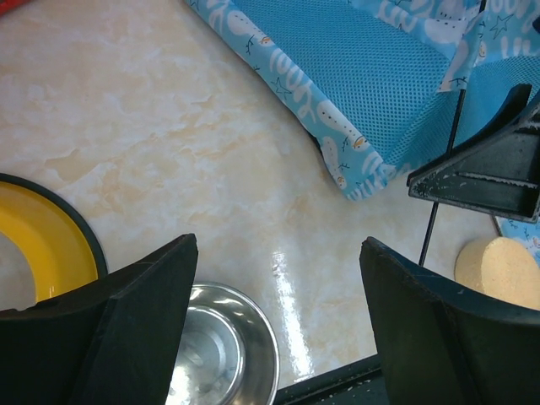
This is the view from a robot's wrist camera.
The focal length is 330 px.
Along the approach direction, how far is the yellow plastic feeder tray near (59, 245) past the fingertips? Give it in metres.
Around 0.057 metres to go.
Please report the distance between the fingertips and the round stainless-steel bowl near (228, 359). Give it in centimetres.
About 20.4 centimetres straight-line.
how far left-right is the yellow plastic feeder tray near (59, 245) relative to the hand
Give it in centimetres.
17.0 centimetres left, more or less.
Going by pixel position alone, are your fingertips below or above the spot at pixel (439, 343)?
In the image, the fingertips are above the spot at pixel (439, 343).
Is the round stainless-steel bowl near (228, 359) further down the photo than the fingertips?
Yes.
